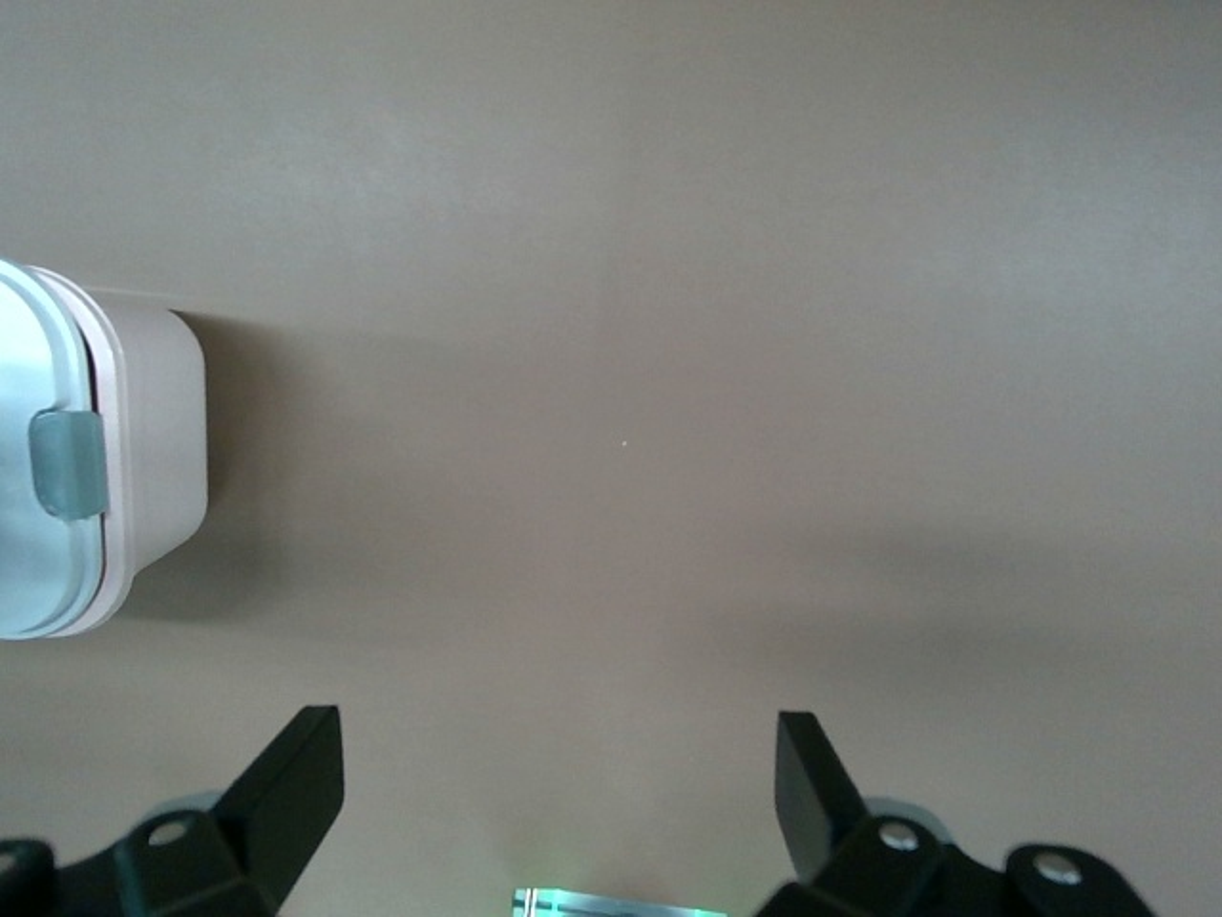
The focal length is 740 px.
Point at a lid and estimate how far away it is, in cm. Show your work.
Location: (52, 457)
Edge pixels: (53, 297), (53, 631)
Size in pixels = 631 - 297 = 334 px
Physical size ~ 20.7 cm
Depth = focal length * physical size / size in pixels = 740 * 20.7 / 334 = 45.9 cm
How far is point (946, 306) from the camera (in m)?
0.551
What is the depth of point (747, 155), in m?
0.537
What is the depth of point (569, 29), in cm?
52.6
